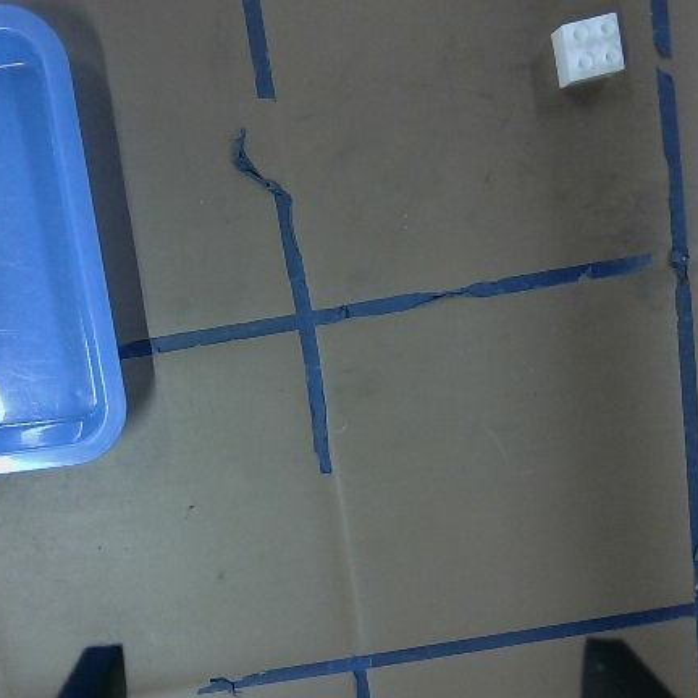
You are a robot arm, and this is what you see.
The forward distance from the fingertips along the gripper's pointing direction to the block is 285 millimeters.
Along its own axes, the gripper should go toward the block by 154 millimeters right and 228 millimeters up.
